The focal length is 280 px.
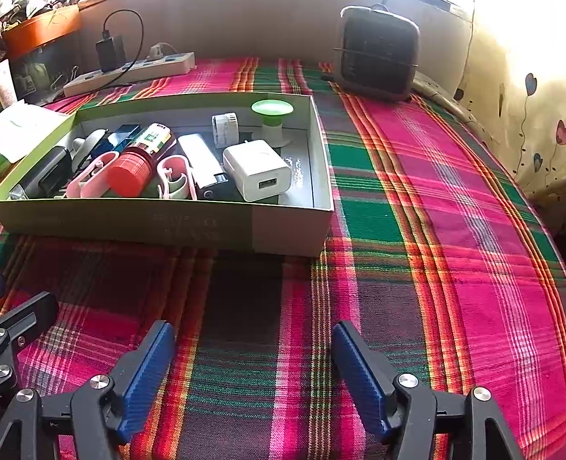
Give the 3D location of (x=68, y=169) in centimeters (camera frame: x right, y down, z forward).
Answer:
(-17.9, -5.8, 18.1)

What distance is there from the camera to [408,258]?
15.8 centimetres

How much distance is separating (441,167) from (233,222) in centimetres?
22.4

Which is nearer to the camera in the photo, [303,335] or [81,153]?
[303,335]

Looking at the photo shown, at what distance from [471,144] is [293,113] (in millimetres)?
262

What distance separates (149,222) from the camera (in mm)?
132

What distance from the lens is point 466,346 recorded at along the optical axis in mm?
120

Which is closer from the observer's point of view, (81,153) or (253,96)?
(81,153)

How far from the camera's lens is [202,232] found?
137 millimetres

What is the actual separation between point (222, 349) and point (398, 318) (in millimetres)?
90

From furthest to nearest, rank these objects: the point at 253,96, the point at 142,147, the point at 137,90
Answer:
the point at 137,90 > the point at 253,96 > the point at 142,147

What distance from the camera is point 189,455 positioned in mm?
79

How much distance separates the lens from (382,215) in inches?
7.13

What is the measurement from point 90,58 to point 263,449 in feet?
2.708

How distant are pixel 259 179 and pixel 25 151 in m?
0.286

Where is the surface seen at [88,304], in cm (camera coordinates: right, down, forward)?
(-10.3, 3.9, 11.8)

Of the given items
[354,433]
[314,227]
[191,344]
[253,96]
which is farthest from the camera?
[253,96]

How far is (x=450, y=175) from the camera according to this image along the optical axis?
23.5 cm

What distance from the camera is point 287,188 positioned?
182 mm

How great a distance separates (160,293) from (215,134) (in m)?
0.134

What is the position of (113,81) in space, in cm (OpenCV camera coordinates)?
(-28.7, -27.4, 37.2)

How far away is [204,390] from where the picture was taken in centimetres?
9.9
